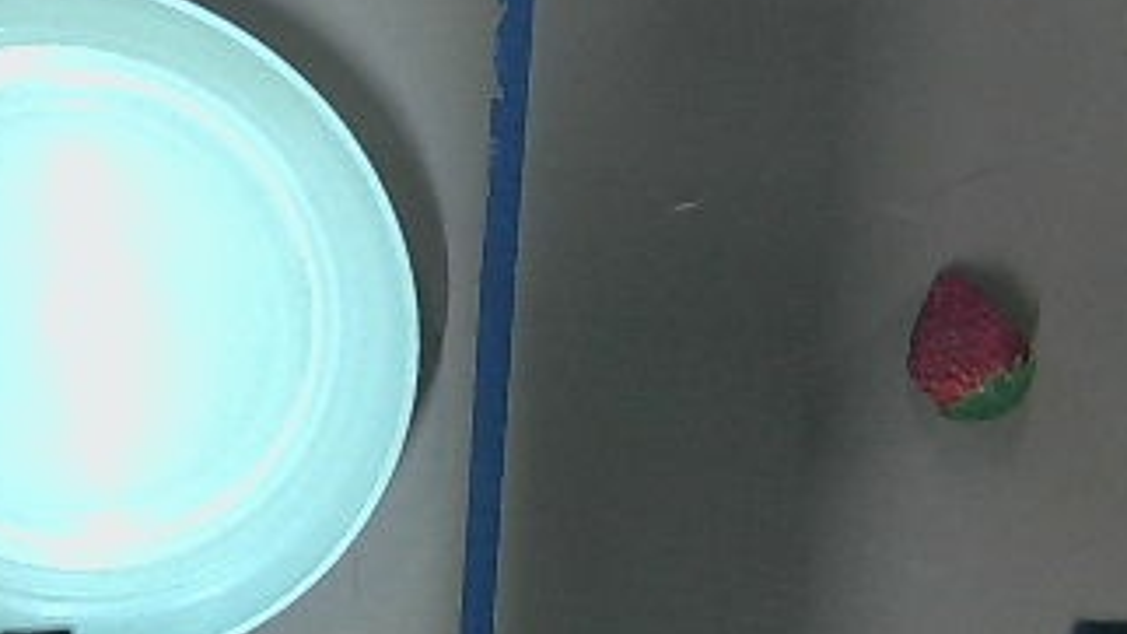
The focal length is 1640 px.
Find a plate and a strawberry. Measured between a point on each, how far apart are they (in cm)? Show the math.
Plate: pixel (54, 281), depth ~ 45.6 cm
Strawberry: pixel (971, 366), depth ~ 43.7 cm
Difference in the image plane ~ 25.0 cm
Depth difference = 45.6 - 43.7 = 1.9 cm
Distance = sqrt(difference in the image plane**2 + depth difference**2) = sqrt(25.0**2 + 1.9**2) = 25.1 cm
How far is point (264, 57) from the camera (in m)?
0.42
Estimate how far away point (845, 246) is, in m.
0.46
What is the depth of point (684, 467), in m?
0.47
